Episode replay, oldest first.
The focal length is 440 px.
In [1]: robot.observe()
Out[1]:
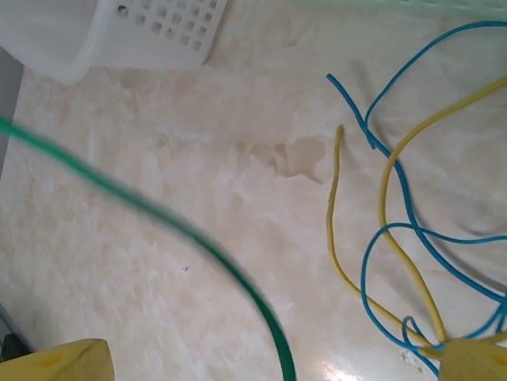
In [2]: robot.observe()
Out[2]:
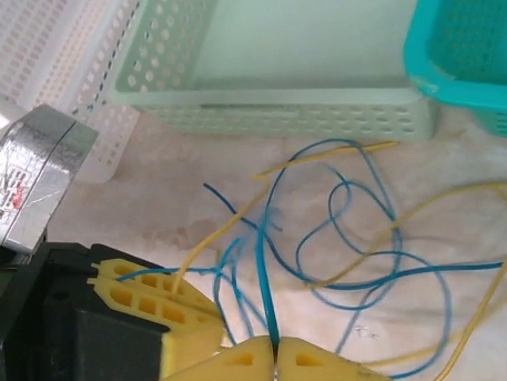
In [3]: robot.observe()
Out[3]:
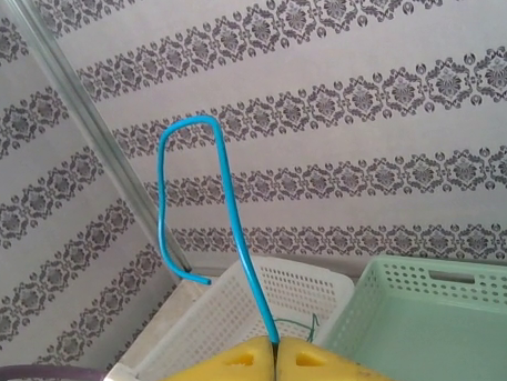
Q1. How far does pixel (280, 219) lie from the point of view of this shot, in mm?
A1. 856 mm

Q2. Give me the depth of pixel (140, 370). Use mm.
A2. 682 mm

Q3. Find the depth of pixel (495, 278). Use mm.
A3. 602 mm

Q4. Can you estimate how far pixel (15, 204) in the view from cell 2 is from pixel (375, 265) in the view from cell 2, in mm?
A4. 229 mm

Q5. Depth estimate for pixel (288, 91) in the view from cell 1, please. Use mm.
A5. 282 mm

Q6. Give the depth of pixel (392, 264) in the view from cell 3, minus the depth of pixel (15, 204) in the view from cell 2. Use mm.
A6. 557 mm

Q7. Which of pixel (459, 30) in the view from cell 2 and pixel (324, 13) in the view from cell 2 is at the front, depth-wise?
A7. pixel (459, 30) in the view from cell 2

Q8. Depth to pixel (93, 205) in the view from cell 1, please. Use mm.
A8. 439 mm

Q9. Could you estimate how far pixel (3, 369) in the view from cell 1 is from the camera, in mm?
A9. 78 mm

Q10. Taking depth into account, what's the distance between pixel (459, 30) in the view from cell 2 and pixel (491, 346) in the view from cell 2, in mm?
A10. 188 mm

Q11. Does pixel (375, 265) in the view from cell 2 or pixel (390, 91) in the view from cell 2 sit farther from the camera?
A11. pixel (375, 265) in the view from cell 2

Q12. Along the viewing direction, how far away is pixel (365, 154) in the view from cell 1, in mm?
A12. 238 mm

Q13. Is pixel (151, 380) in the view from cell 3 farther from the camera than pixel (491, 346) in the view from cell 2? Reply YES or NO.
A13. YES

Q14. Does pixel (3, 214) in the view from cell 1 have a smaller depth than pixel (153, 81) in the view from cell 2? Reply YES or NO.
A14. NO

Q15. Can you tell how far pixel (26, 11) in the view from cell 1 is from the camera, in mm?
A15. 411 mm

